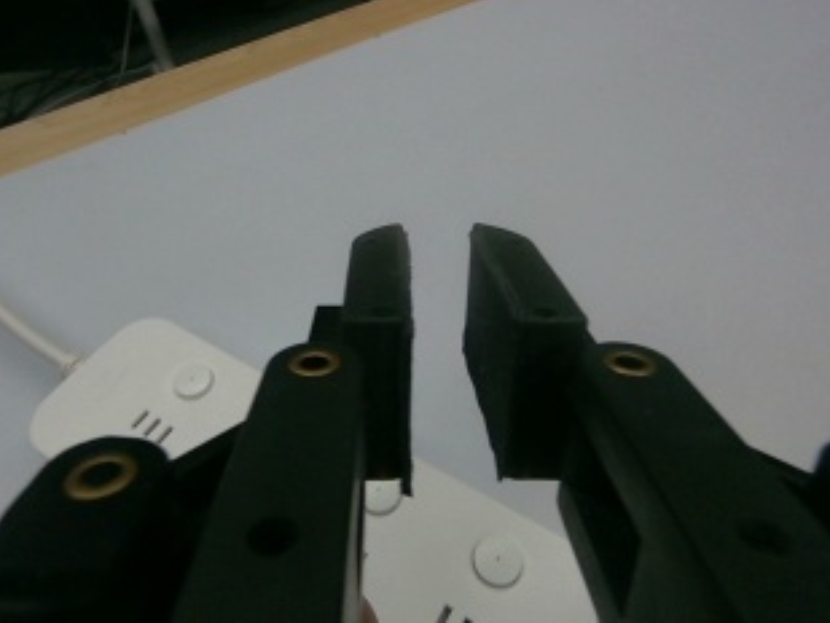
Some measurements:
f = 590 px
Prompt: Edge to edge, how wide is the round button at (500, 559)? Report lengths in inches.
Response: To fit around the round button at (500, 559), the fingers should spread 0.6 inches.

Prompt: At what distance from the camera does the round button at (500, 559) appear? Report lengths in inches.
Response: From the viewpoint of this photo, the round button at (500, 559) is 6.9 inches away.

